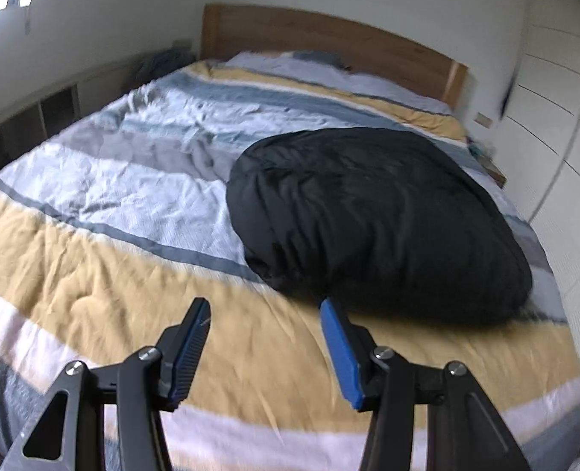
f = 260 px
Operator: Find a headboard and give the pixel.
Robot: [326, 44]
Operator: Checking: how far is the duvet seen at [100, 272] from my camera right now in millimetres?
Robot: 293 millimetres.
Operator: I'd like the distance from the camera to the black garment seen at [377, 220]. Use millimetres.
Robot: 303 millimetres.
